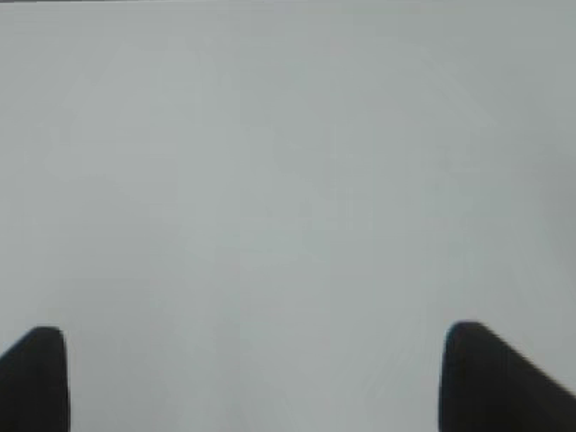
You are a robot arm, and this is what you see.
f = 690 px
Q: What's the spatial distance between the point at (308, 174) and the point at (390, 249)? [meters] Format: JSON
A: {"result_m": 0.094}
Q: Length of the straight line joining the point at (105, 122) and the point at (195, 390)? [meters] Format: JSON
A: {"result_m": 0.269}
Q: What's the 3D distance the point at (393, 229) to the point at (38, 184)? [meters] Format: JSON
A: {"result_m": 0.273}
